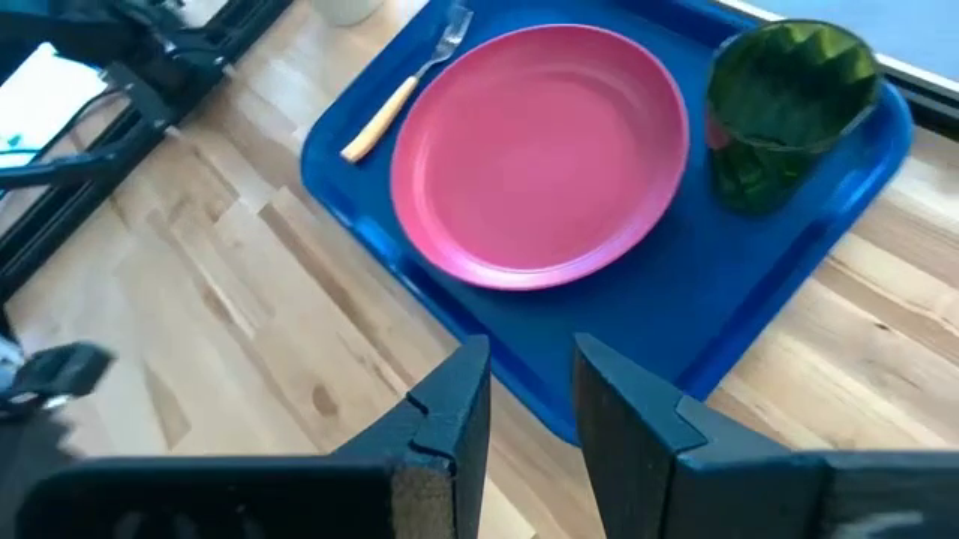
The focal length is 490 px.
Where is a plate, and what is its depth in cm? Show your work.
Location: (540, 153)
Edges: (393, 157), (685, 157)
Size in pixels = 685 - 393 = 292 px
True size ~ 25.1 cm
Depth = focal length * true size / size in pixels = 490 * 25.1 / 292 = 42.1 cm
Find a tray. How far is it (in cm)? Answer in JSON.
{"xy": [809, 262], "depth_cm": 33.0}
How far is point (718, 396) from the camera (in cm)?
34.0
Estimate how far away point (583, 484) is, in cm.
34.7
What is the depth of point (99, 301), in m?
0.564
